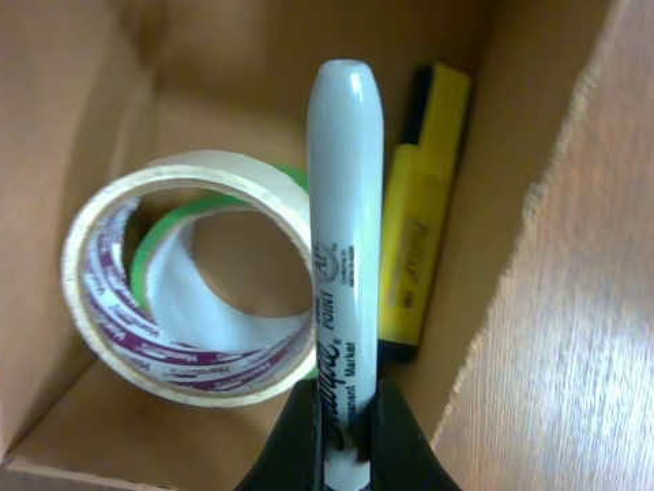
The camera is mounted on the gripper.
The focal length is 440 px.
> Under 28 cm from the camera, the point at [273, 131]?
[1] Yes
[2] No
1
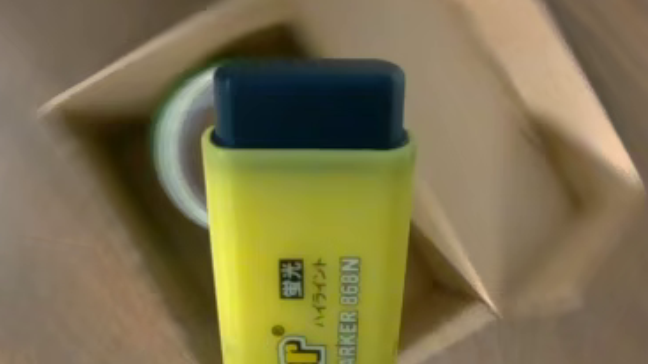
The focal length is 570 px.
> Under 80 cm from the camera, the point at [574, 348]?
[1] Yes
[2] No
1
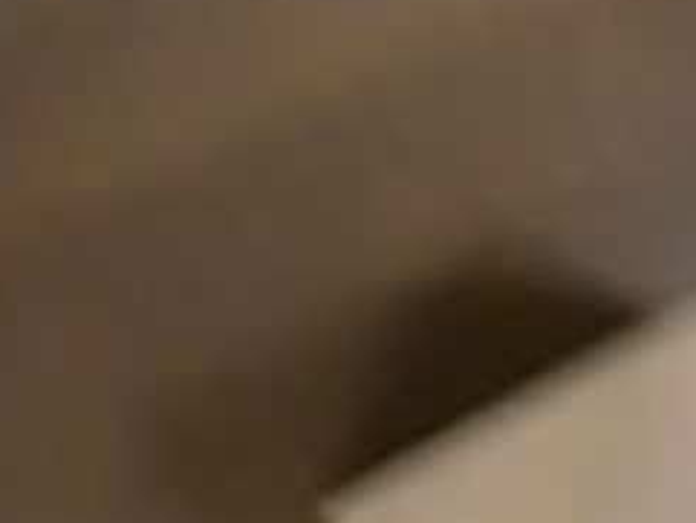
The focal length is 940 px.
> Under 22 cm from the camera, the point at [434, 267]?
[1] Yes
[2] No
2
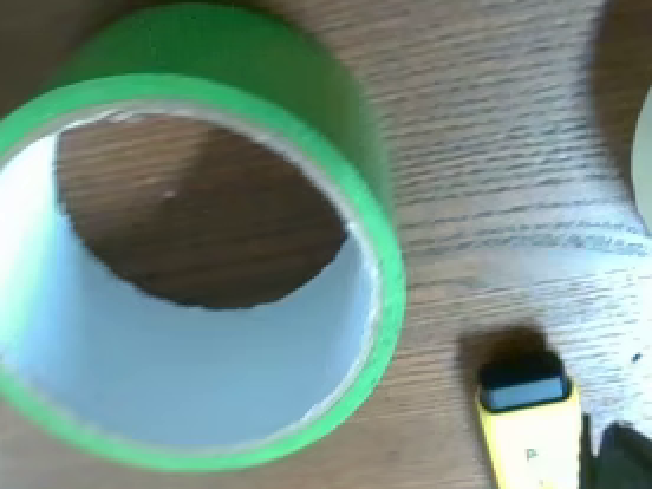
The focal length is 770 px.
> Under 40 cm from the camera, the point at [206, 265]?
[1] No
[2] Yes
2
